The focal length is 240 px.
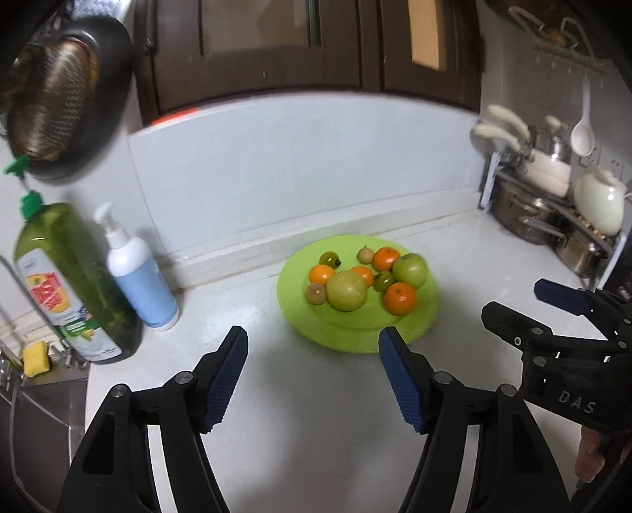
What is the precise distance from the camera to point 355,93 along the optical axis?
318 mm

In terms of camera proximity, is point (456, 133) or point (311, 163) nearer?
point (311, 163)

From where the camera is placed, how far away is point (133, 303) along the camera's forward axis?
24.0 cm

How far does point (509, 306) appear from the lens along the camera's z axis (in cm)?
28.5

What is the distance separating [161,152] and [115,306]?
201mm

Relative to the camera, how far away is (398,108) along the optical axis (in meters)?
0.32

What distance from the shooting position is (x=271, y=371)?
9.69 inches

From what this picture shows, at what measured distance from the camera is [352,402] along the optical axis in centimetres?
21.5

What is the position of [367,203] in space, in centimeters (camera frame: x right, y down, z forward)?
(9.6, -11.5, 41.3)

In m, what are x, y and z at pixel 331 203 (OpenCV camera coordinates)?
(0.031, -0.105, 0.385)

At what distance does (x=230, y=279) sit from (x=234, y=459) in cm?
26.2

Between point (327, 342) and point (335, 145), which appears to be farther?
point (335, 145)

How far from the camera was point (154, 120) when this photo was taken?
245 mm

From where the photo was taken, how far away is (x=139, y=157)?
0.23 metres

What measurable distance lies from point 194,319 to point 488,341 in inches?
15.71

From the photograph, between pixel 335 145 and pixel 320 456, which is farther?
pixel 335 145

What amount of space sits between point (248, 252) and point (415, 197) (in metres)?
0.34
